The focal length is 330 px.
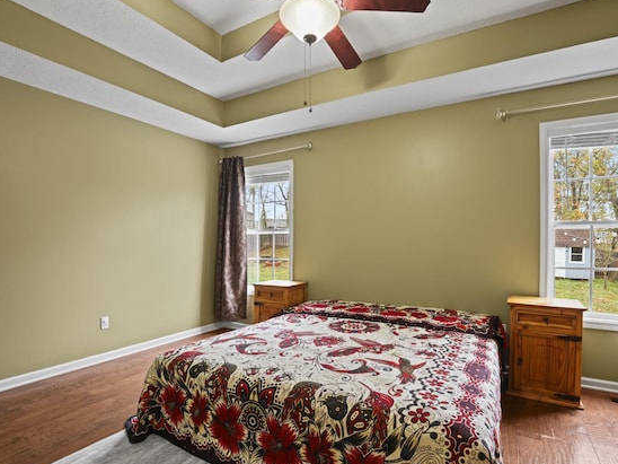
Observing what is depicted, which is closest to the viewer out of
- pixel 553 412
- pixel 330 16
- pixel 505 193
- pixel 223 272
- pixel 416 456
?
pixel 416 456

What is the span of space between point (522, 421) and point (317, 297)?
221 centimetres

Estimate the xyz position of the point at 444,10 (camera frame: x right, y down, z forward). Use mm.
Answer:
(970, -1571, 2336)

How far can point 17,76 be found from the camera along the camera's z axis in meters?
2.69

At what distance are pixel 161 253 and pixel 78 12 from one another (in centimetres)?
232

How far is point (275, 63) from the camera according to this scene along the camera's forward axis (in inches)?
120

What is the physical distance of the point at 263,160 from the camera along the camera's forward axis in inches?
169

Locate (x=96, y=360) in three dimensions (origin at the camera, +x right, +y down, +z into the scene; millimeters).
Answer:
(-2028, 1231, 3251)

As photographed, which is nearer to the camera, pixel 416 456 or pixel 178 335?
pixel 416 456

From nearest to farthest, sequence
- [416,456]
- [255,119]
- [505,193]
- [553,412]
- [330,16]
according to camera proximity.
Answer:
[416,456]
[330,16]
[553,412]
[505,193]
[255,119]

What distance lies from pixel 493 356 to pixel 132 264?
11.2ft

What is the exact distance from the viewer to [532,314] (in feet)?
7.86

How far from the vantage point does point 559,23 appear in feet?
7.32

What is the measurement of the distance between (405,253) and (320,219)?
41.3 inches

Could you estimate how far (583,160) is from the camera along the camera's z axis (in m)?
2.68

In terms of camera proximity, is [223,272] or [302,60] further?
[223,272]

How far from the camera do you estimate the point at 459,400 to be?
1.37m

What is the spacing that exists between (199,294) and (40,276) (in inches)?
66.9

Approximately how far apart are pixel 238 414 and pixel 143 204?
9.14 ft

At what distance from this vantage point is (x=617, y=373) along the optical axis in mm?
2458

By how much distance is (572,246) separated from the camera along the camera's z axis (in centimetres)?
269

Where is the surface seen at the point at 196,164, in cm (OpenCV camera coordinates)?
(-141, -86, 427)
